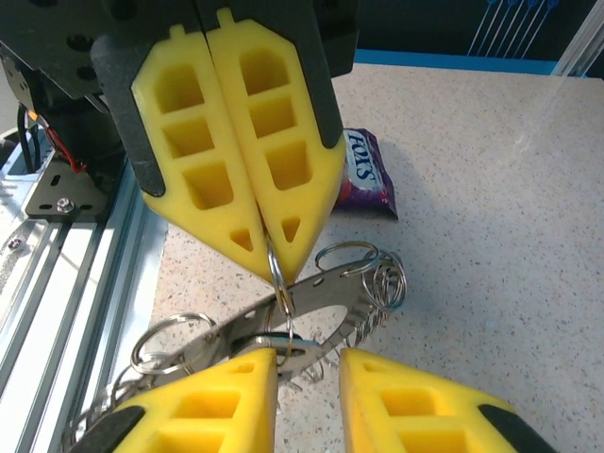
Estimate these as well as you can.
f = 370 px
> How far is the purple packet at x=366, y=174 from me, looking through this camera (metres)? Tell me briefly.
Around 0.379 m.
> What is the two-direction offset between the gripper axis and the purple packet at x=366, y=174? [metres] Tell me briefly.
Shift 0.062 m to the right and 0.044 m down.
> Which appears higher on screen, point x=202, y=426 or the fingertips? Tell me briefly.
The fingertips are higher in the camera image.
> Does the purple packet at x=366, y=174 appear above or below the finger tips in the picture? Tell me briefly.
The purple packet at x=366, y=174 appears above the finger tips in the picture.
